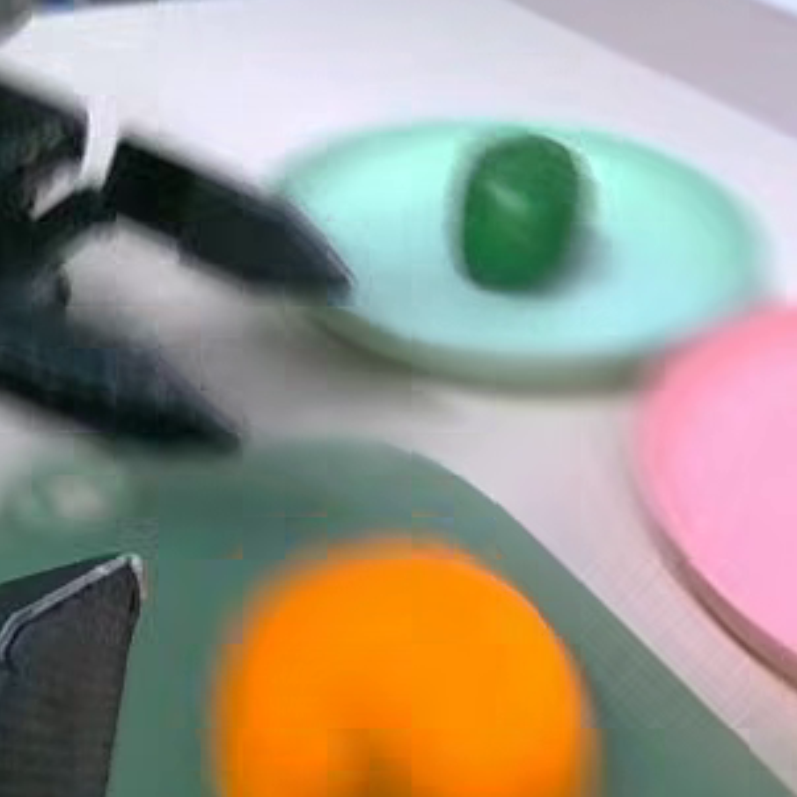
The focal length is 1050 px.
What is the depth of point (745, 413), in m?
0.341
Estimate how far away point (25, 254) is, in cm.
25.6
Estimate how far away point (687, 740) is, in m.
0.248
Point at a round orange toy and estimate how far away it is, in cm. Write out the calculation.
Pixel: (407, 748)
Edges: (218, 731), (595, 748)
Size in pixels = √((595 - 218)² + (748 - 731)²) = 377 px
Physical size ≈ 7.0 cm
Distance = focal length × physical size / size in pixels = 1050 × 7.0 / 377 = 19.5 cm
